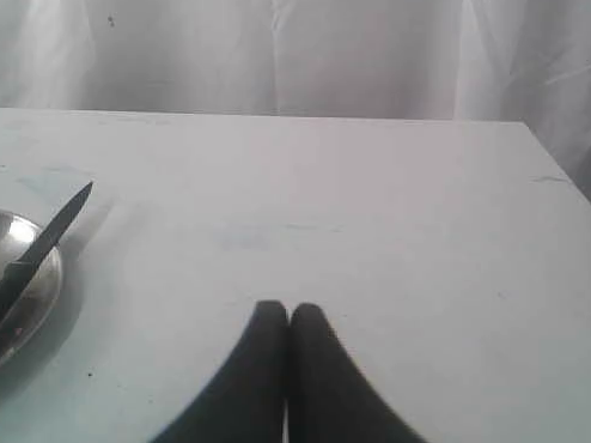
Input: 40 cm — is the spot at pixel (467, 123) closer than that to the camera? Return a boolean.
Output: false
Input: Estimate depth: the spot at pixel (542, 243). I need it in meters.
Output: approximately 0.445 m
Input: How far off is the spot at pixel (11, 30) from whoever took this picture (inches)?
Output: approximately 27.8 in
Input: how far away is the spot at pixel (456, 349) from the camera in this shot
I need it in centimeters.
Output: approximately 35.0 cm
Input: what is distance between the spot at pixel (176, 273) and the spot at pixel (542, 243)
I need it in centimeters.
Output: approximately 26.9 cm
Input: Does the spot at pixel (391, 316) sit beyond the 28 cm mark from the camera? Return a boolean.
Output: true
